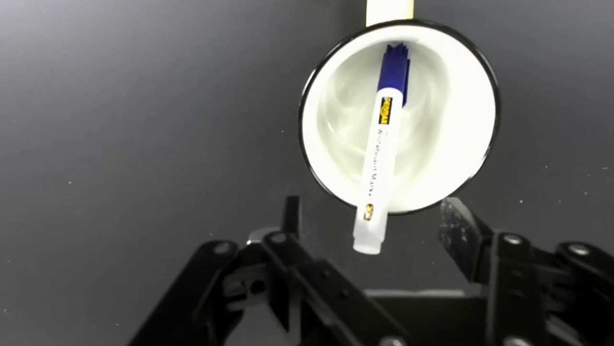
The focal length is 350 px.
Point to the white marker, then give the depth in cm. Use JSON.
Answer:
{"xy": [381, 144], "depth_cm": 18.7}

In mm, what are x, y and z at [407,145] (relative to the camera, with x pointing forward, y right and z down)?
(223, 62, -19)

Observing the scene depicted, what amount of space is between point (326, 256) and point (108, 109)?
20.6 cm

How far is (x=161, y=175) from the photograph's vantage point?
0.281 metres

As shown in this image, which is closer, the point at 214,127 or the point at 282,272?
the point at 282,272

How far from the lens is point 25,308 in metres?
0.337

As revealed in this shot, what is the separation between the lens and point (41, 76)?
25.9 cm

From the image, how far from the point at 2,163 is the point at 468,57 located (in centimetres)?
34.6

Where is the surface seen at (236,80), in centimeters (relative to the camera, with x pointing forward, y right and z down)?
(25.3, -5.2, -6.8)

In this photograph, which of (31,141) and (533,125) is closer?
(533,125)

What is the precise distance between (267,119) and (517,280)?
0.201m

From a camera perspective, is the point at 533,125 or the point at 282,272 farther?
the point at 533,125

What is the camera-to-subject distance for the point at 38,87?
262 millimetres

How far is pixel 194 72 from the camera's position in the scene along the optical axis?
252mm

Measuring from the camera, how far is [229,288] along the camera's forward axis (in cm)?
10.5

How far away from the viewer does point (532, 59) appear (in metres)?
0.237

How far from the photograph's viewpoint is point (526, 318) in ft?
0.253

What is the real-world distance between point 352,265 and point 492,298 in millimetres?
221
